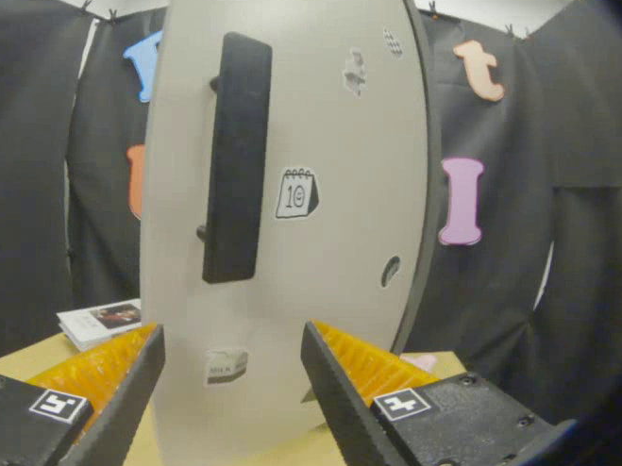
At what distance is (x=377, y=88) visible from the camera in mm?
299

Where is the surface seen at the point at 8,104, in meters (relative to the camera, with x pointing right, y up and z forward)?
(-0.947, 0.492, 0.548)

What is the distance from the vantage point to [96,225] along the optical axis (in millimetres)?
907

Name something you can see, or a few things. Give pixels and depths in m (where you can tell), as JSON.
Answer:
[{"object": "small booklet", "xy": [99, 320], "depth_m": 0.596}, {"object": "tall black bar handle", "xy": [236, 158]}]

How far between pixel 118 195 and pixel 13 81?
647mm

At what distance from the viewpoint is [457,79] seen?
0.88m

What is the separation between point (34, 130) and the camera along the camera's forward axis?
2.233 ft

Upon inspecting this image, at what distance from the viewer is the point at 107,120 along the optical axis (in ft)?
2.84

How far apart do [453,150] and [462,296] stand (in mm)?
560

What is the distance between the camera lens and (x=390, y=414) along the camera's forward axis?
0.264ft

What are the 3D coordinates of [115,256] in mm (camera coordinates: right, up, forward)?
(-672, -103, 922)

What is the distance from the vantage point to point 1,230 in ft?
2.05

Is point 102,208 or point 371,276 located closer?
point 371,276

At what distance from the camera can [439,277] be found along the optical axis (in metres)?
0.98

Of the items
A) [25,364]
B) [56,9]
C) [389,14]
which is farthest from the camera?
[56,9]

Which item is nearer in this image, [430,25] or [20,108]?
[20,108]

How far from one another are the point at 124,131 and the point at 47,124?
0.30 metres

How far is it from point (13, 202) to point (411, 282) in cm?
114.1
